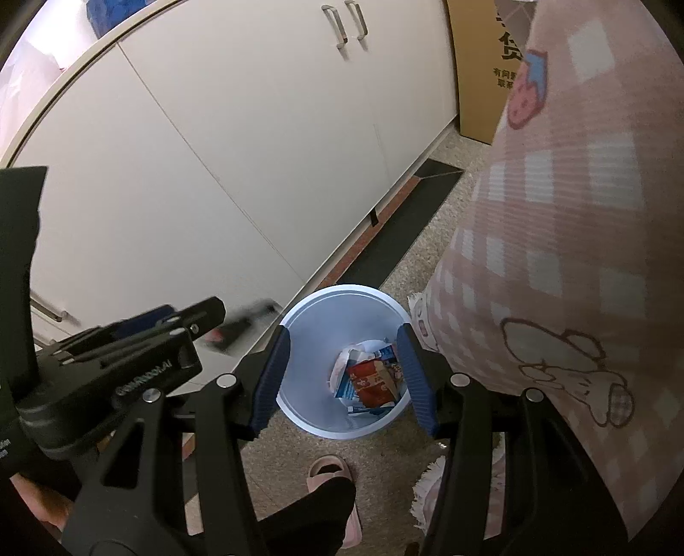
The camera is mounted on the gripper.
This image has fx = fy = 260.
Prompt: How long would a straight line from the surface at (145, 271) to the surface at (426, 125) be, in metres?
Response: The distance is about 0.867m.

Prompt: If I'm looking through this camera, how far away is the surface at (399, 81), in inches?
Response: That's 22.2in.

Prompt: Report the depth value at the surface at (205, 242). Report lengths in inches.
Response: About 16.3in from the camera.

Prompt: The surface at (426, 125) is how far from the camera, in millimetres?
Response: Its depth is about 758mm.

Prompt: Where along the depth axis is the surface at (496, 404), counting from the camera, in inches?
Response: 2.6in.

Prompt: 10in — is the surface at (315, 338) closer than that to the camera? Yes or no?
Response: no

